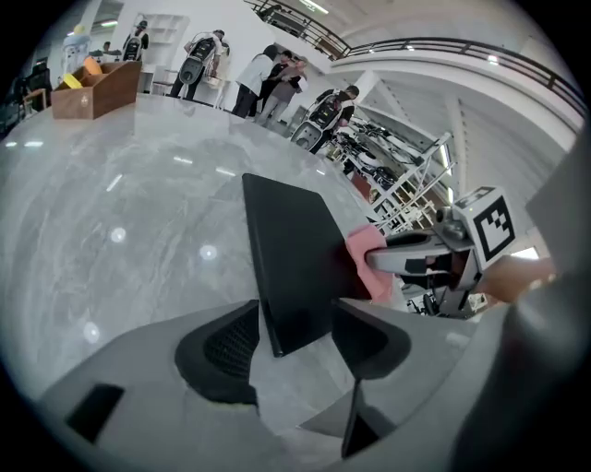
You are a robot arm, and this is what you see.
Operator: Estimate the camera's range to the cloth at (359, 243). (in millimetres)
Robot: The cloth at (359, 243) sits about 182 millimetres away.
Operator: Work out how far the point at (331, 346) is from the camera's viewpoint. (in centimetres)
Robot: It's 11.7 centimetres away.
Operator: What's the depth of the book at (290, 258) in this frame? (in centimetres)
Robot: Around 14.9 centimetres.
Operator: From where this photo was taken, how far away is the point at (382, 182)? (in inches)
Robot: 62.6 inches or so.
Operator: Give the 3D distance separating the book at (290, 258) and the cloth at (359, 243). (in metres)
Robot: roughly 0.100 metres
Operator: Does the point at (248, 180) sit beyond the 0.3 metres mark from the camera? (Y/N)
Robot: N
